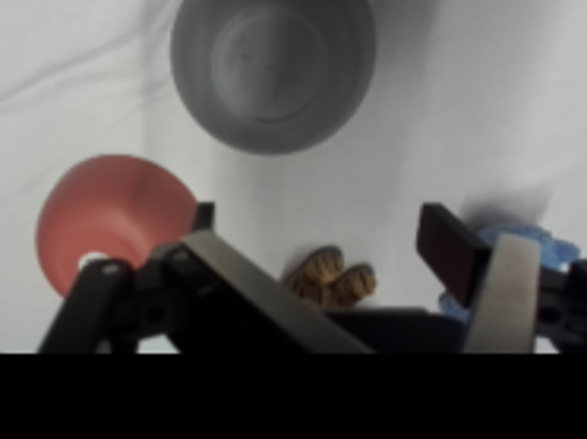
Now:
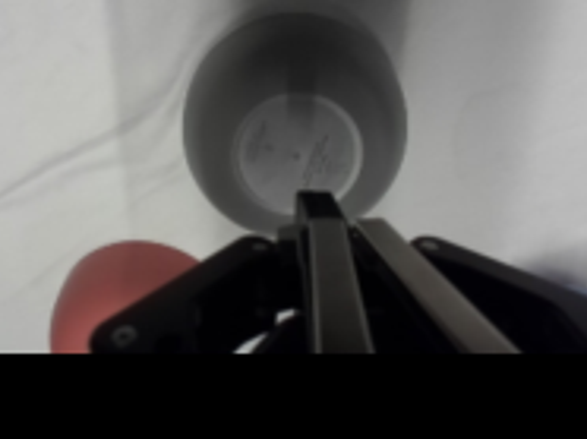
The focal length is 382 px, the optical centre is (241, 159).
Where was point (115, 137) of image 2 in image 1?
[110, 51]
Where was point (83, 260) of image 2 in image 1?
[72, 169]
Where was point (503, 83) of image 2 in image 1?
[468, 28]
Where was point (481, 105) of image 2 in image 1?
[447, 48]
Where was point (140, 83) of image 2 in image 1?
[137, 0]
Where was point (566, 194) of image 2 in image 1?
[517, 140]
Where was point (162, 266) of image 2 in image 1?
[144, 177]
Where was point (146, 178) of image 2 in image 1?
[136, 93]
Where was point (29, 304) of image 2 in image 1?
[20, 208]
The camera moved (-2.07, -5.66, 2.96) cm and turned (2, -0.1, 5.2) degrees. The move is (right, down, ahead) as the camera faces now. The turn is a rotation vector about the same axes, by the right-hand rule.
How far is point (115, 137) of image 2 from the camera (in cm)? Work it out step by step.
In image 1: (110, 51)
Lens distortion: small
With the camera's turn undone = (110, 51) rotated by (-2, 0.1, -5.2) degrees = (103, 77)
Parallax in y = 77 − 137 = -60 px
Pixels from centre = 77 − 159 = -82 px
Depth = (focal length × move down − pixels from centre × move ahead) / parallax = (382 × (-5.66) − (-82) × 2.96) / (-60) = (-2162.12 − (-242.72)) / (-60) = -1919.4 / (-60) = 32.0 cm
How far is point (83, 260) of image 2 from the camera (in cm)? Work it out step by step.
In image 1: (72, 169)
Lens distortion: small
With the camera's turn undone = (72, 169) rotated by (-2, 0.1, -5.2) degrees = (75, 198)
Parallax in y = 198 − 260 = -62 px
Pixels from centre = 198 − 159 = 39 px
Depth = (focal length × move down − pixels from centre × move ahead) / parallax = (382 × (-5.66) − 39 × 2.96) / (-62) = (-2162.12 − 115.44) / (-62) = -2277.56 / (-62) = 36.7 cm
